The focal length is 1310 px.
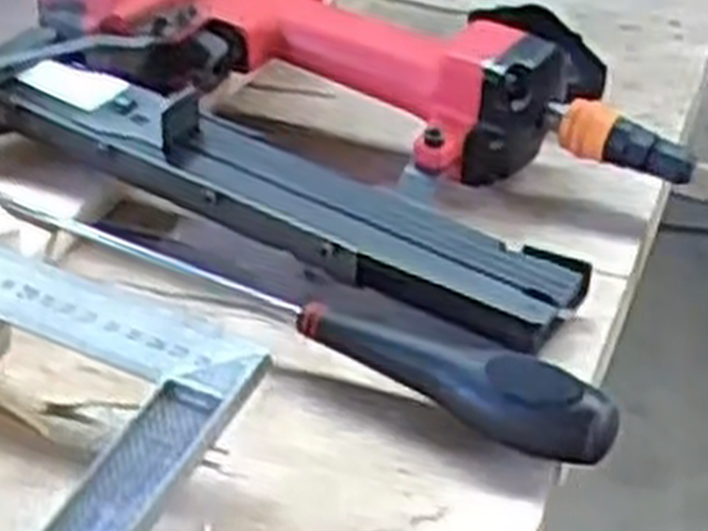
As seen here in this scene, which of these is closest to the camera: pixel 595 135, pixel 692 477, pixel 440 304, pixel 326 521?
pixel 326 521

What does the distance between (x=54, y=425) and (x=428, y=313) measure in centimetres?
15.0

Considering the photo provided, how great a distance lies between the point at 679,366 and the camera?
166.2cm

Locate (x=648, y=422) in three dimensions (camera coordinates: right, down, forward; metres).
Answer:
(0.356, 0.190, 1.568)

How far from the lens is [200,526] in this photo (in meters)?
0.438

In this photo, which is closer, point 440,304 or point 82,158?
point 440,304

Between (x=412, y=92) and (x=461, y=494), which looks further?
(x=412, y=92)

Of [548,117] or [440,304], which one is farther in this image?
[548,117]

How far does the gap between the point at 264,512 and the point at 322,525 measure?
2.1cm

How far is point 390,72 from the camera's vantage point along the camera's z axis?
64.0 cm

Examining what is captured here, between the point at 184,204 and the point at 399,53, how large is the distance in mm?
134

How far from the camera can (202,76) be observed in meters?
0.658

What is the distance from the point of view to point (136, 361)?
463 mm

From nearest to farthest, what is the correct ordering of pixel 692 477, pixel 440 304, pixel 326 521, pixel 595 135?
pixel 326 521, pixel 440 304, pixel 595 135, pixel 692 477

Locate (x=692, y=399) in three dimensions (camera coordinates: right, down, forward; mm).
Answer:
(422, 167, 1613)

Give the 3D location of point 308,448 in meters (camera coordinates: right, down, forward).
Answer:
(-0.016, 0.066, 0.475)

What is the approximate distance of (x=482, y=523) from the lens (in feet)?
1.433

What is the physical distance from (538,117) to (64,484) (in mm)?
277

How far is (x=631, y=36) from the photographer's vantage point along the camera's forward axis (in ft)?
2.663

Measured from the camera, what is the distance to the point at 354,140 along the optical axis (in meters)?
0.696

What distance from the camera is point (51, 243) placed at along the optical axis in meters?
0.575

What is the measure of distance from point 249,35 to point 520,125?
163 millimetres

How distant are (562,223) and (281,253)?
13.6 centimetres
